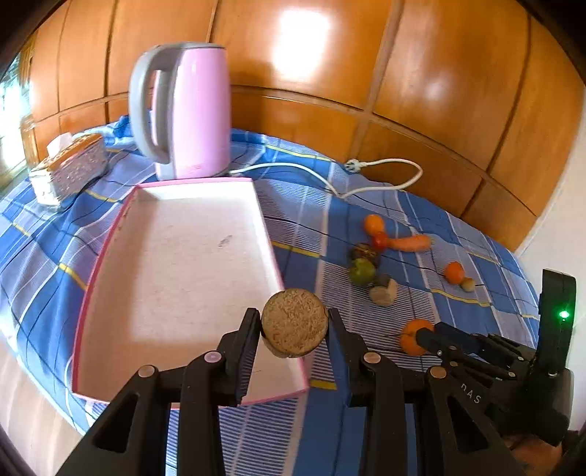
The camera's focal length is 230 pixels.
The camera's distance to the pink tray at <109, 256> is greater than its distance to the round brown fruit at <293, 322> by 0.084 m.
The camera depth at point <360, 68> is 0.335 m.
Measured in 3D, the distance from the pink tray at <109, 256> to the round brown fruit at <293, 322> is 0.222 m.
The range from the camera to point <256, 121> is 0.451 m.
As far as I can tell, point <432, 147> is 0.420 m from the camera.
